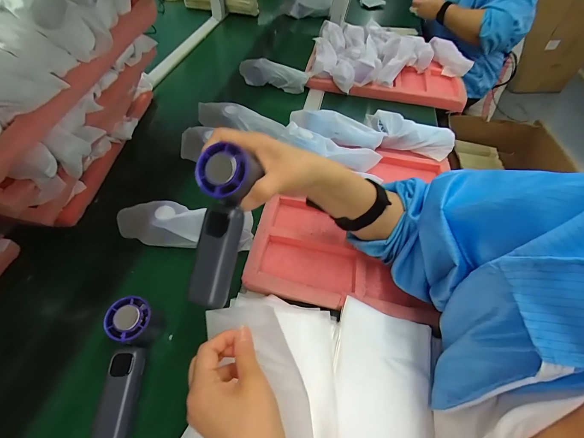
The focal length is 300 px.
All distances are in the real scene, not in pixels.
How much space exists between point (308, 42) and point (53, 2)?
106.5cm

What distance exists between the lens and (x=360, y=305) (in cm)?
40.2

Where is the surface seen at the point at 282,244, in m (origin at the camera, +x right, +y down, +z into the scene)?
(-0.015, 0.041, 0.481)

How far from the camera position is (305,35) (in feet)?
4.073

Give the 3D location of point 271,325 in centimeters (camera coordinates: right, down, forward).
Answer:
(-2.1, 10.9, 30.8)

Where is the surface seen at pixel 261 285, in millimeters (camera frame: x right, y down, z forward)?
(-43, 94, 421)

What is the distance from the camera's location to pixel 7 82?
35.5 centimetres

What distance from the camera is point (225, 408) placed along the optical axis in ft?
0.775

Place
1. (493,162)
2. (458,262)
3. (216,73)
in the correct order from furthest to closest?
(493,162) > (216,73) > (458,262)

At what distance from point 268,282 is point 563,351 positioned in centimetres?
31.1

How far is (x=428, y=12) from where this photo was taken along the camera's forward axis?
1155 mm

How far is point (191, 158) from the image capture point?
61.2 centimetres

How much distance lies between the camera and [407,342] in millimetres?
378

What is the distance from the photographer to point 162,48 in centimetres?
119.6

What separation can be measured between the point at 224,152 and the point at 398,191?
26.0 cm

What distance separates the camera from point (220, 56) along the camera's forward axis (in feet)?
4.031

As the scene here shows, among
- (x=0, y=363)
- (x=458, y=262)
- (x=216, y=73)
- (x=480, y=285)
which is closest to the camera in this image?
(x=480, y=285)

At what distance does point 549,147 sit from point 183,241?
1700 millimetres

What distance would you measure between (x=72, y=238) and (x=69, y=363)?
0.252 metres

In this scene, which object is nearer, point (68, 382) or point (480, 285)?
point (480, 285)

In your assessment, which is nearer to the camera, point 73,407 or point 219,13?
point 73,407

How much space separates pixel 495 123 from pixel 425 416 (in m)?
1.395

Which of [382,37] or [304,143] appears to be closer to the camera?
[304,143]
